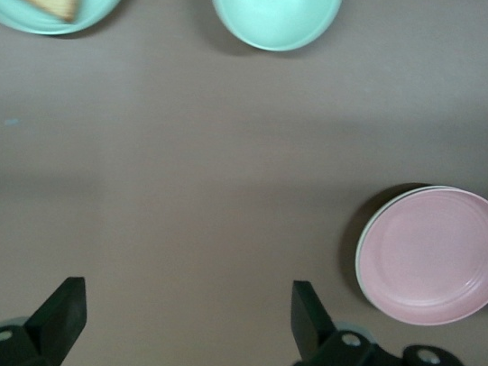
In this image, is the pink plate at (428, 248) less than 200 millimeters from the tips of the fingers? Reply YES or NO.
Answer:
NO.
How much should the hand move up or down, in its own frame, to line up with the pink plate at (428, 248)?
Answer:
Down by 78 millimeters.
